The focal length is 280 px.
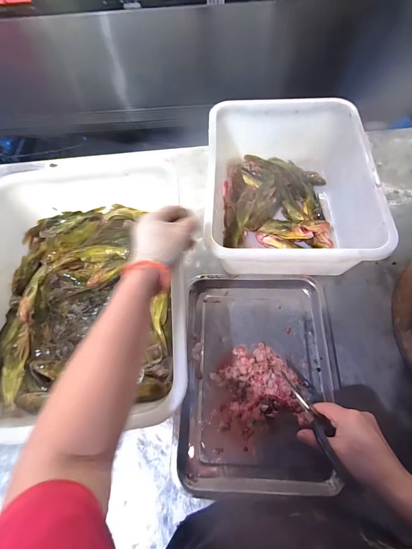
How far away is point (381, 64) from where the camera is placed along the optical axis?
124.4cm

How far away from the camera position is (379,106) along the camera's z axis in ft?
4.484

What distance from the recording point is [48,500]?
18.6 cm

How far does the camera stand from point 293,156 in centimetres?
67.1

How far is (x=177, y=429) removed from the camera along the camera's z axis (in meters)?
0.442

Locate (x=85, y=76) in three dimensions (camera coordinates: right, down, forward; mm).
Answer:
(-763, -1251, 1784)

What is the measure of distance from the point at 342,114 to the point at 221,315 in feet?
1.545

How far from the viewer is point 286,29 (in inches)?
46.25

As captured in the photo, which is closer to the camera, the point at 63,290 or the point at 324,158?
the point at 63,290

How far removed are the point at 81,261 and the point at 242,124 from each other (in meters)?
0.454

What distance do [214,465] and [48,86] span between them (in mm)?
2037

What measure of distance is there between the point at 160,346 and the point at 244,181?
1.322 ft

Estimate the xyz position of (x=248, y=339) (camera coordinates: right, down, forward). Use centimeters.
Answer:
(7.7, 11.8, 50.8)

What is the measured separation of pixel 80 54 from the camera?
1.704m

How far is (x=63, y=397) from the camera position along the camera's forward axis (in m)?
0.253

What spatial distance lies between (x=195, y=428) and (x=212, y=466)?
0.057m

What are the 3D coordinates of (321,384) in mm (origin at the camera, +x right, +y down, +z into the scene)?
(189, 180, 463)

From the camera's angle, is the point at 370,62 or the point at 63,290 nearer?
the point at 63,290

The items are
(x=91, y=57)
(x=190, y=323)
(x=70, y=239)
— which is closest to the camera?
(x=190, y=323)

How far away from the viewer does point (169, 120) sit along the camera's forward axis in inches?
77.02

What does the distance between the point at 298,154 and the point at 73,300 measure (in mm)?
586

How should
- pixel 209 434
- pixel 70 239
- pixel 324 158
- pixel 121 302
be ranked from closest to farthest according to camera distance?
pixel 121 302 < pixel 209 434 < pixel 70 239 < pixel 324 158

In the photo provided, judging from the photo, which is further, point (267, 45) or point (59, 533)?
point (267, 45)
